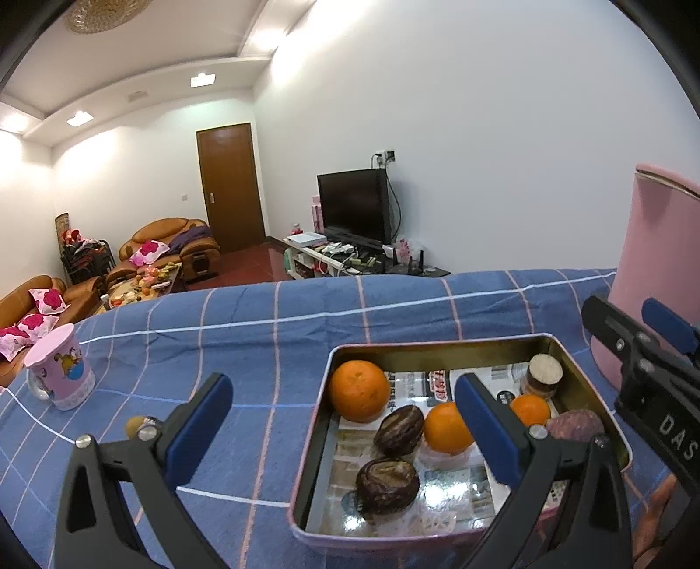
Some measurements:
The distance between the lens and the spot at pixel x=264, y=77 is 273.6 centimeters.
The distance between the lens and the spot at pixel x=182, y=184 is 329.5 centimeters.
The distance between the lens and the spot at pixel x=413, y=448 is 15.2 centimeters.
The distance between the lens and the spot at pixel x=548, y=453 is 4.9 centimeters.
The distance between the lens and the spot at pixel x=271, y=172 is 344.4 centimeters.
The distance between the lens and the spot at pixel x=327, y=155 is 203.3 centimeters.
